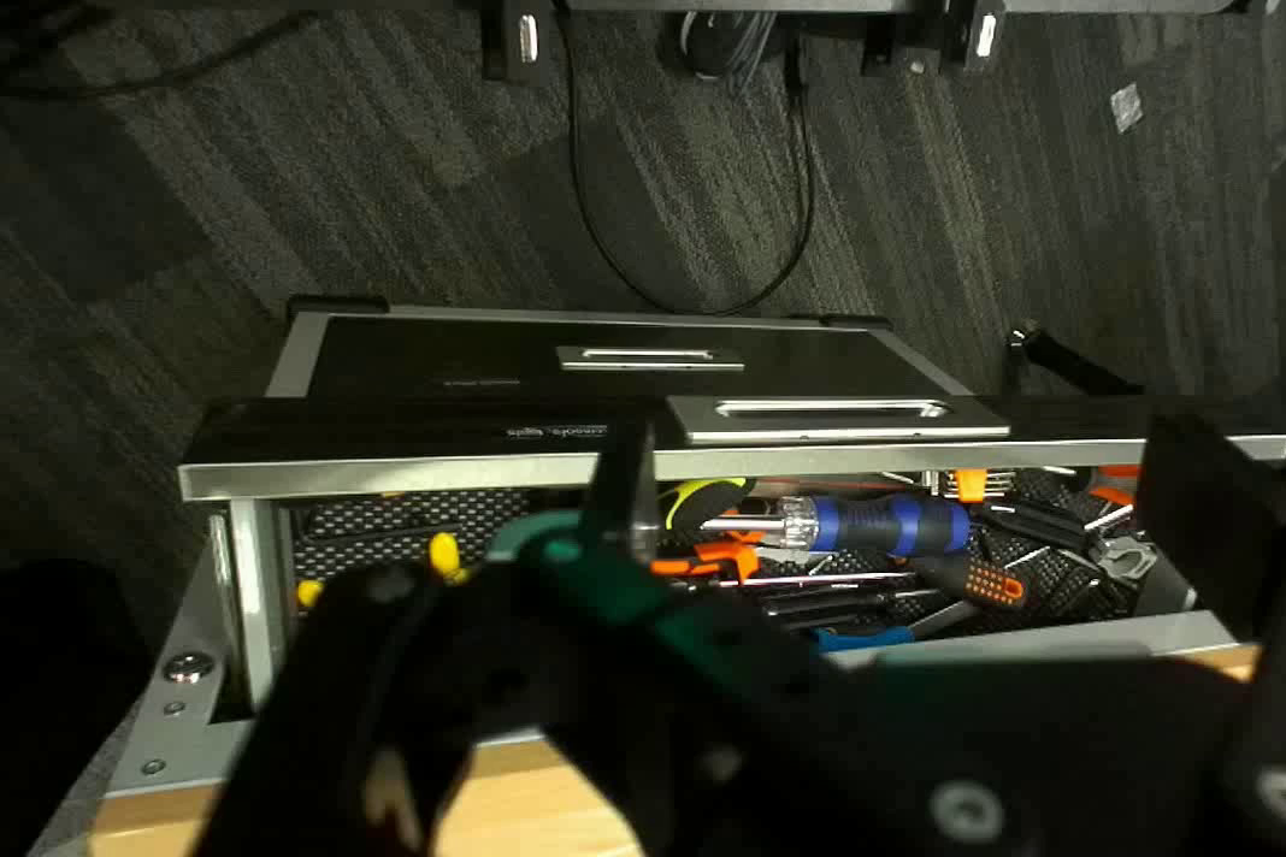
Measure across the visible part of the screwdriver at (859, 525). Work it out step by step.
True size ≈ 24.3 cm
Endpoints: (702, 525), (969, 525)
Apparent size = 969 − 702 = 267 px
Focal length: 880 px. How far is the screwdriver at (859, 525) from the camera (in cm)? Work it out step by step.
Depth = focal length × true size ÷ apparent size = 880 × 24.3 ÷ 267 = 80.1 cm
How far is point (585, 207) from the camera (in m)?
1.487
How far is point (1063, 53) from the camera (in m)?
1.685
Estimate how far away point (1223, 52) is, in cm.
181.4
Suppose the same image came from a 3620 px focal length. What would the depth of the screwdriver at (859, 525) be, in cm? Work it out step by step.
Depth = focal length × true size ÷ apparent size = 3620 × 24.3 ÷ 267 = 329.5 cm
